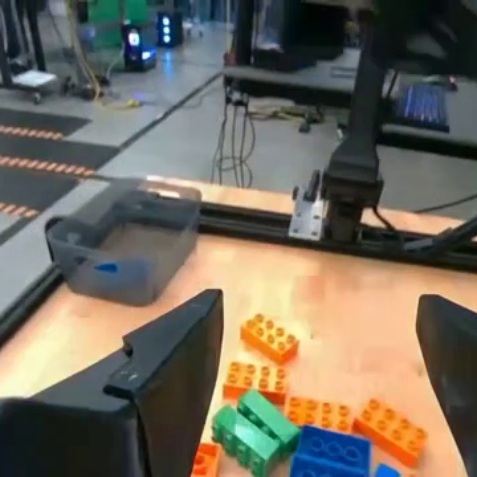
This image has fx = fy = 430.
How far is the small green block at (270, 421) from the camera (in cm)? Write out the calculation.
True span ≈ 6.7 cm
Edges: (243, 394), (296, 447)
Span in pixels = √((296 − 243)² + (447 − 394)²) = 75 px
Distance from the camera = focal length × true span ÷ span in pixels = 430 × 6.7 ÷ 75 = 38.4 cm
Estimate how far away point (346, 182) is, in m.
0.62
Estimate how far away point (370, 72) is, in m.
0.58
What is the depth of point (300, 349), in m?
0.52
